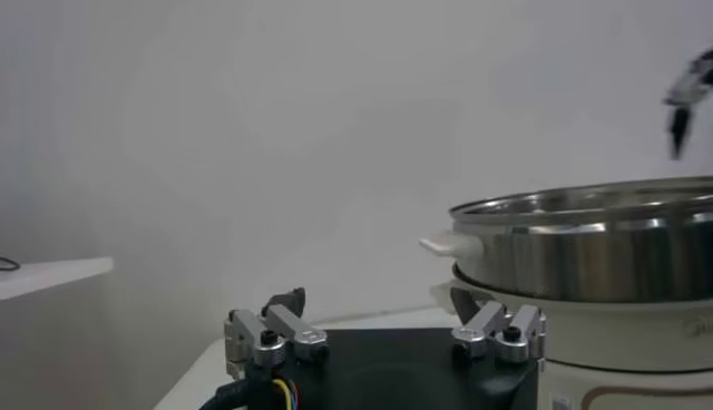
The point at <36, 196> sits 69.3 cm from the camera.
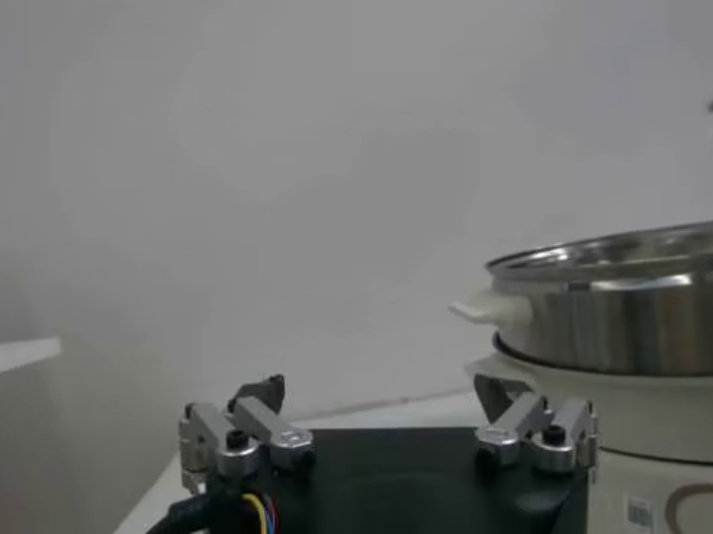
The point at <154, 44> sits 69.1 cm from the camera.
